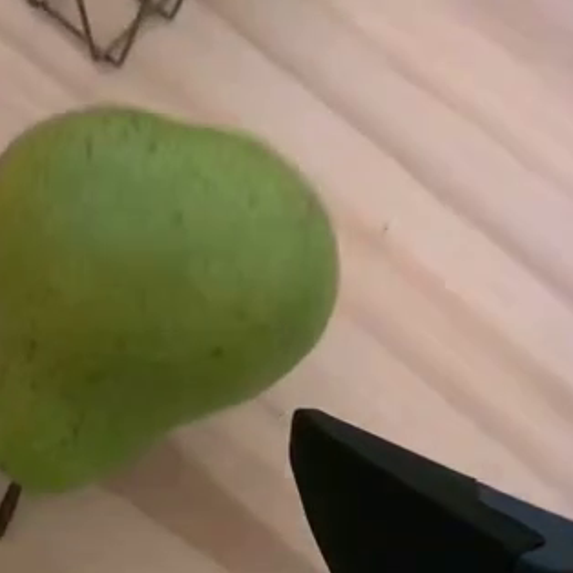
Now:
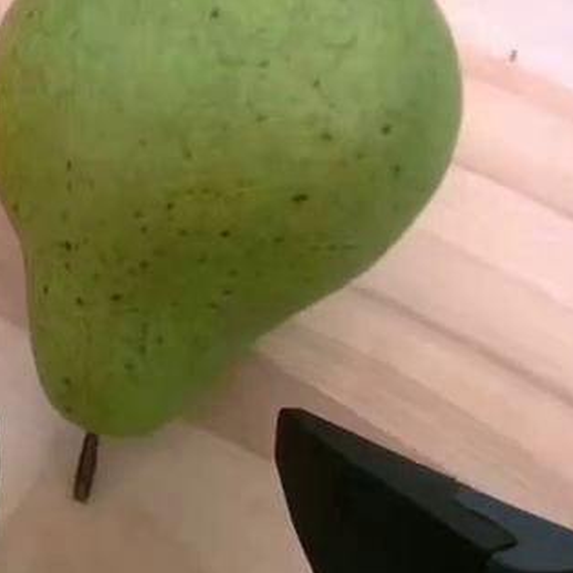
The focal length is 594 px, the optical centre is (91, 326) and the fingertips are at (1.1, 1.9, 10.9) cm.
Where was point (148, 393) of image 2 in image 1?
[74, 462]
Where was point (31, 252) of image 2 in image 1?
out of view
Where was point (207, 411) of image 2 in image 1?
[118, 479]
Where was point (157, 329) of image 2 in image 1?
[92, 418]
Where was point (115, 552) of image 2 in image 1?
out of view
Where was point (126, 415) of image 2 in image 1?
[51, 475]
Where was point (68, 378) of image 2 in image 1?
[8, 441]
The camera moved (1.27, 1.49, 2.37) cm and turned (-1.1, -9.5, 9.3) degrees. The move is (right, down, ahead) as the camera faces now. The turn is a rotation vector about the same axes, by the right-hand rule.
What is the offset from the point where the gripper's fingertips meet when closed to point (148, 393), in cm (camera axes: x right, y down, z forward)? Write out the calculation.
In image 1: (74, 462)
Lens distortion: small
Corrected for the turn = (74, 462) rotated by (1.1, 9.5, -9.3) degrees = (194, 445)
Parallax in y = 445 − 393 = 52 px
Pixels from centre = 445 − 326 = 119 px
Depth = (focal length × move down − pixels from centre × move ahead) / parallax = (594 × 1.49 − 119 × 2.37) / 52 = (885.06 − 282.03) / 52 = 603.03 / 52 = 11.6 cm
Right of the camera = (x − centre x) × depth / focal length = (148 − 91) × 11.6 / 594 = 1.1 cm
Down from the camera = (y − centre y) × depth / focal length = (393 − 326) × 11.6 / 594 = 1.3 cm
Offset = (right, down, depth) − fingertips = (1.1, 1.3, 11.6) − (1.1, 1.9, 10.9) = (0.0, -0.6, 0.7) cm
Is that point where the fingertips would close? maybe
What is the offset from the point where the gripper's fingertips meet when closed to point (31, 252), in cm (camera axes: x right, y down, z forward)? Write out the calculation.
In image 1: out of view, so can't triangulate
Depth ≈ 10.5 cm
Right of the camera = (x − centre x) × depth / focal length = (31 − 91) × 10.5 / 594 = -1.1 cm
Down from the camera = (y − centre y) × depth / focal length = (252 − 326) × 10.5 / 594 = -1.3 cm
Offset = (right, down, depth) − fingertips = (-1.1, -1.3, 10.5) − (1.1, 1.9, 10.9) = (-2.2, -3.2, -0.4) cm
Is that point where the fingertips would close? no
